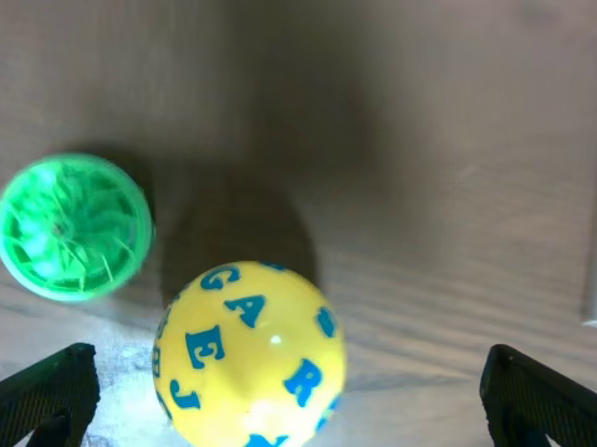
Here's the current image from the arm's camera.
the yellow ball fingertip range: 1.9 cm
